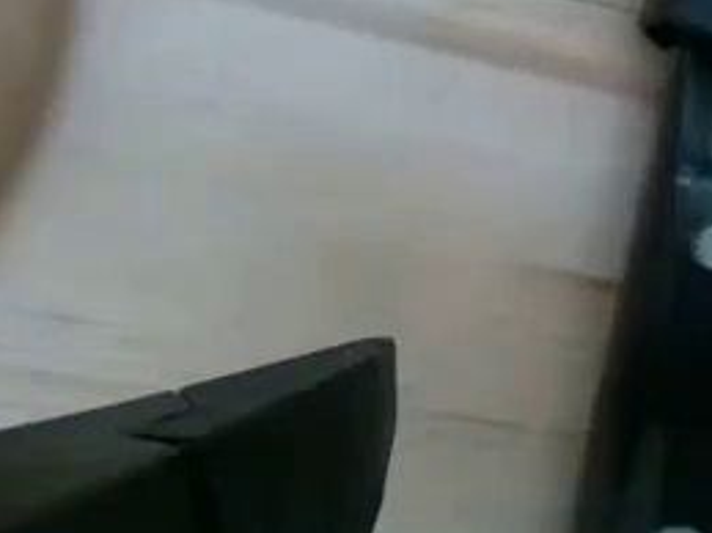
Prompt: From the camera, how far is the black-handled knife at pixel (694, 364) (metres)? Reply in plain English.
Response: 0.100 m or so.

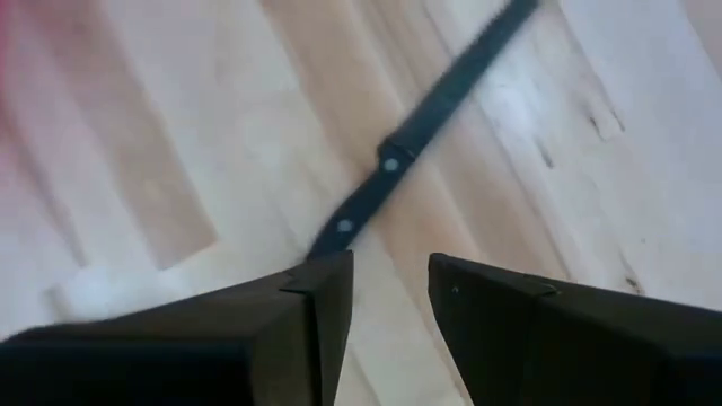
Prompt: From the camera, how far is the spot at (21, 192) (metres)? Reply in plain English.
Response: 0.242 m or so.

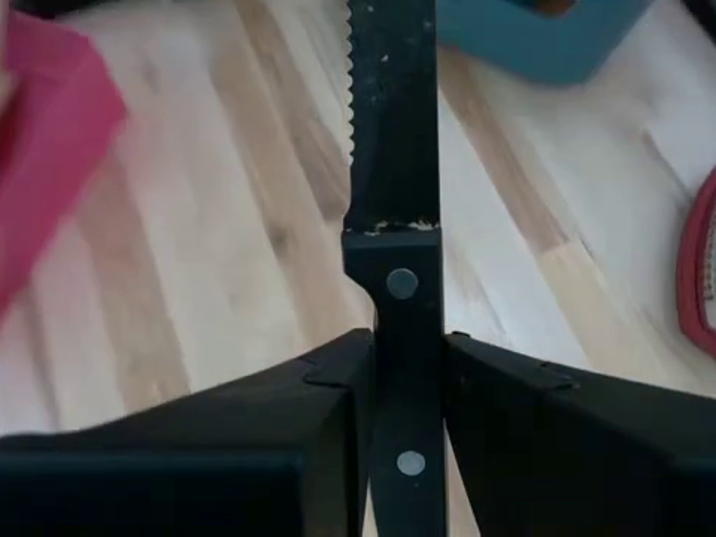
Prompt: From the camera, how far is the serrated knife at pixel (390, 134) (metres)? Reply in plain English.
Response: 0.099 m or so.

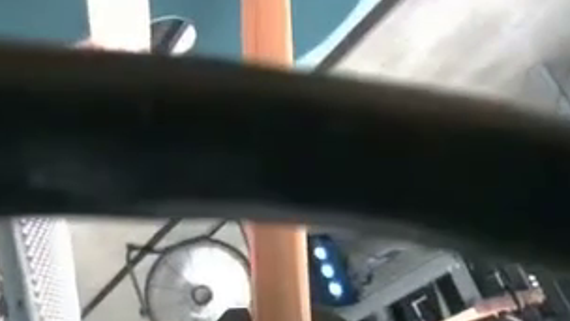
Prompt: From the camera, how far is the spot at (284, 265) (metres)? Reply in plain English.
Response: 0.089 m or so.

